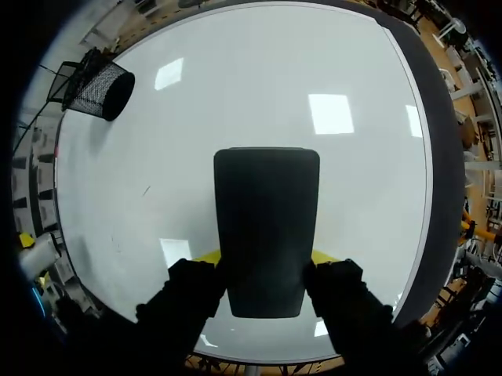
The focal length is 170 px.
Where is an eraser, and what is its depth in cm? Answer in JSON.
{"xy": [267, 219], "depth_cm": 7.9}
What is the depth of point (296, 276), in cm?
8.4
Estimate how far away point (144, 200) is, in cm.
15.5
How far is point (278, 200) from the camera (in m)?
0.077
